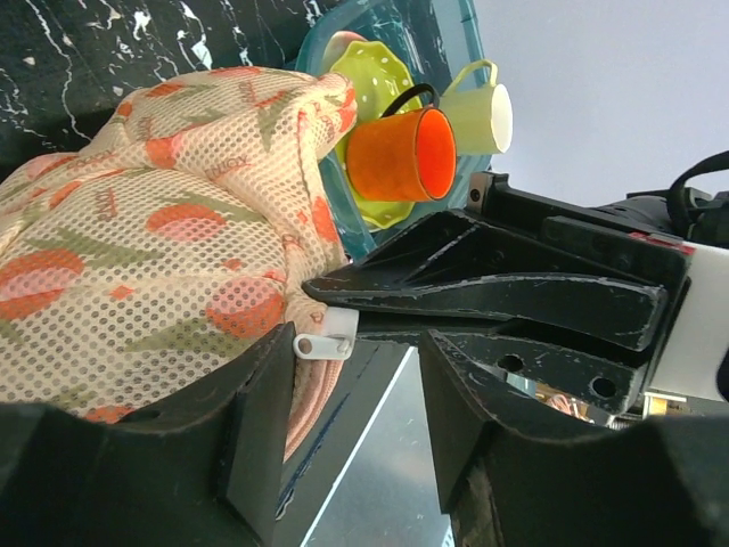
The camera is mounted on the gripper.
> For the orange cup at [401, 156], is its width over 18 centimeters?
no
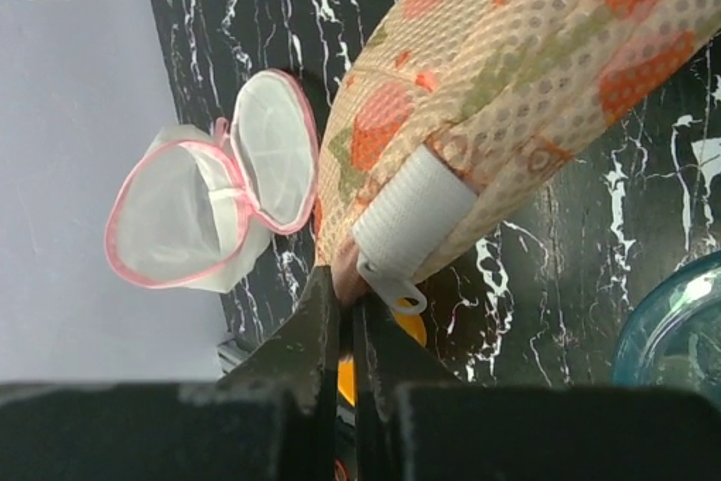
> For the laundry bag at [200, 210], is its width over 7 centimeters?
yes
